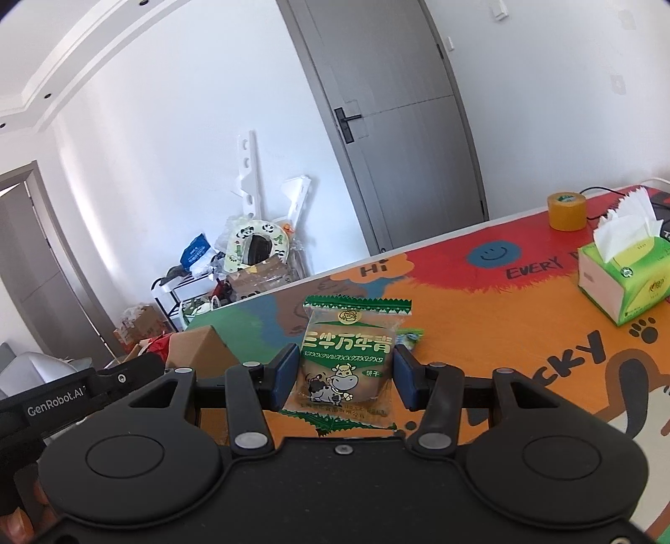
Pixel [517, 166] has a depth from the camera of 131 centimetres.
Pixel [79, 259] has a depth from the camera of 204 centimetres.
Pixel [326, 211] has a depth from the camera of 201 centimetres.
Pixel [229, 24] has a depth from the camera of 144 centimetres.
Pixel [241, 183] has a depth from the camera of 179 centimetres.
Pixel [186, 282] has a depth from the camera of 206 centimetres.
